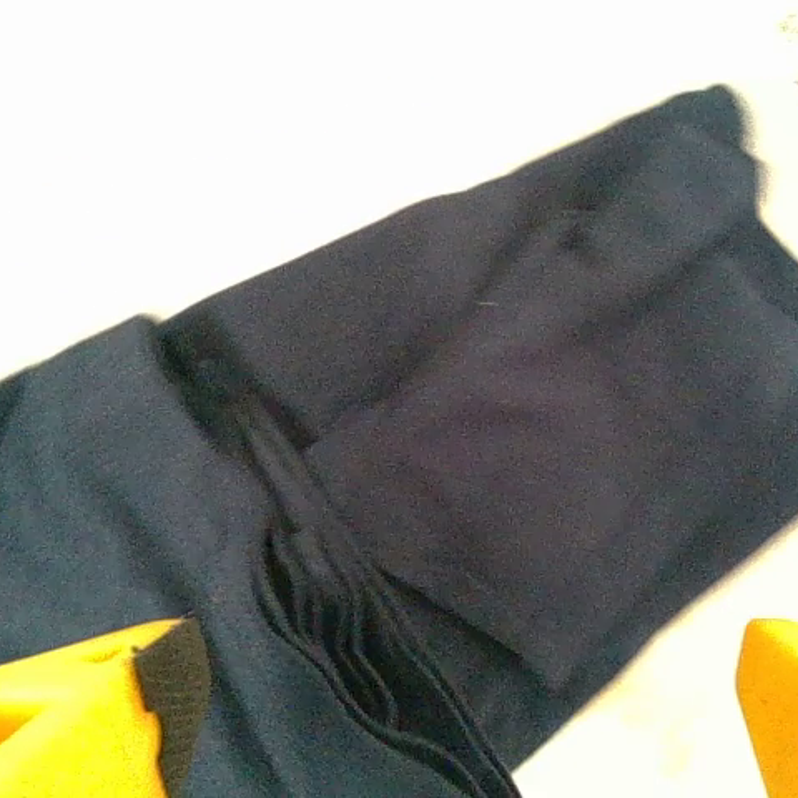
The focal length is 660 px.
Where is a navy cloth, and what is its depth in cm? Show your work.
Position in the image: (428, 466)
Endpoints: (314, 254), (521, 758)
Size in the image = √((521 − 314)² + (758 − 254)²) = 545 px
True size ≈ 18.0 cm
Distance from the camera = focal length × true size / size in the image = 660 × 18.0 / 545 = 21.8 cm
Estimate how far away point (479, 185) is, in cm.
25.2
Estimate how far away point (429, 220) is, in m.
0.234
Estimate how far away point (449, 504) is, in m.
0.209
